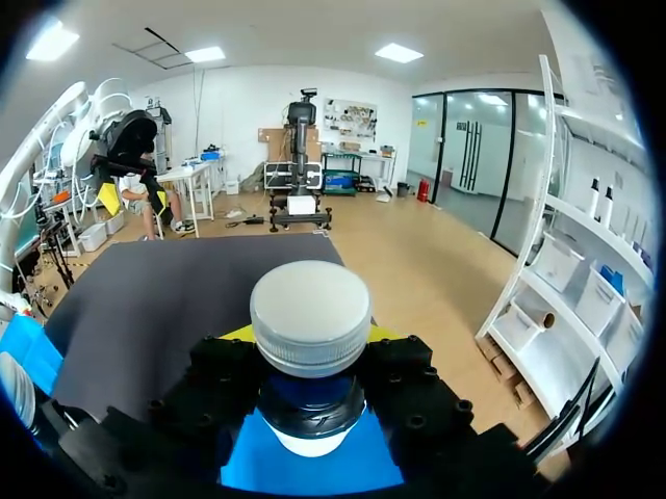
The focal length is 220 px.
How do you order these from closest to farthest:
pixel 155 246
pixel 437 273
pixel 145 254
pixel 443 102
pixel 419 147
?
1. pixel 145 254
2. pixel 155 246
3. pixel 437 273
4. pixel 443 102
5. pixel 419 147

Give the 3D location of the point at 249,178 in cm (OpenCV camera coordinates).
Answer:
(-130.8, -119.4, 376.5)

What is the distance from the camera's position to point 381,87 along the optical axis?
3.620 metres

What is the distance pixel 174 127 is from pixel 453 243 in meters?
5.106

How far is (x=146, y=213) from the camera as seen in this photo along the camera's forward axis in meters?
1.612

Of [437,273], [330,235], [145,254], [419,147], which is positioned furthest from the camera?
[419,147]

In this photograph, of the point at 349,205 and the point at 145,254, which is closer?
the point at 145,254

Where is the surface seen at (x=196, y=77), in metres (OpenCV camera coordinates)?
(-2.400, -3.205, 2.807)

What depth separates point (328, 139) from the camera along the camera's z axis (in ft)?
13.096

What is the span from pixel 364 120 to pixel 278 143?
1.831 metres

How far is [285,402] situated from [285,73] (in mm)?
4584

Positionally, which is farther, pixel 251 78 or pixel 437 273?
pixel 251 78

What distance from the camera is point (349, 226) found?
2676mm

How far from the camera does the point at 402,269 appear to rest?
1.899 meters

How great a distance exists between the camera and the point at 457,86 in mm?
2547

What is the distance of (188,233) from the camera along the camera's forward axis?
218.3 centimetres

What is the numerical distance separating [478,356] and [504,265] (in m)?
1.599

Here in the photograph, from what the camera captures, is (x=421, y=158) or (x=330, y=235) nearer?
(x=330, y=235)

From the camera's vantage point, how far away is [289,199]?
93.21 inches

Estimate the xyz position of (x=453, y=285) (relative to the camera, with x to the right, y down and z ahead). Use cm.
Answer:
(117.6, 37.4, 167.9)

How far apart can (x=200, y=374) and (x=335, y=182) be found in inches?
159.86

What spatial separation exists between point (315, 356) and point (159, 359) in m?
0.293

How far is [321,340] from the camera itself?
6.1 cm
